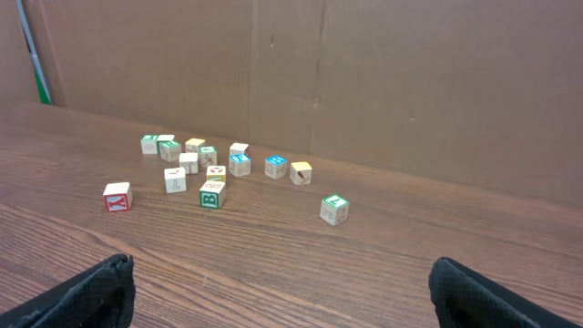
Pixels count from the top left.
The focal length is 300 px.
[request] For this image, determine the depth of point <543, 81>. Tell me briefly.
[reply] I'd say 18.6 inches.
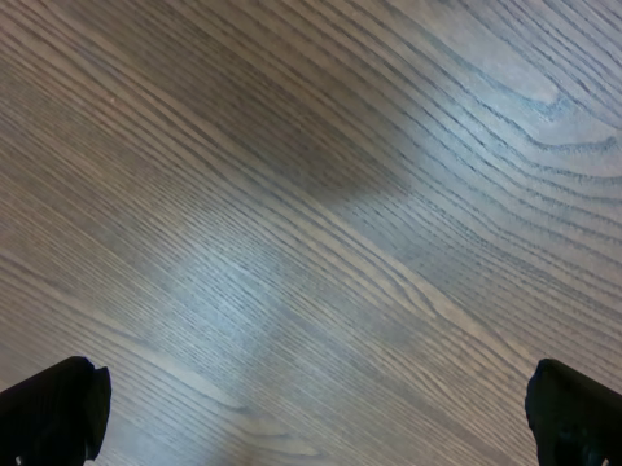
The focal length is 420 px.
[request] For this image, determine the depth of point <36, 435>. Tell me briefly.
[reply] I'd say 3.1 inches.
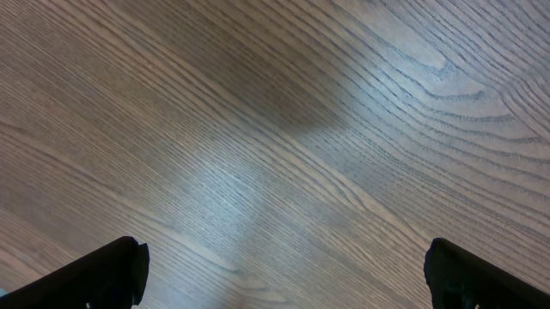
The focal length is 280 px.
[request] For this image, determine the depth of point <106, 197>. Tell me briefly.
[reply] I'd say 11.9 inches.
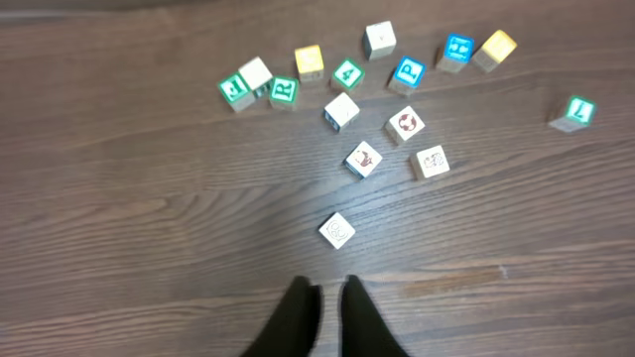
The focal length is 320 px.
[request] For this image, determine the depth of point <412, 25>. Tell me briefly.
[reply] I'd say 16.4 inches.
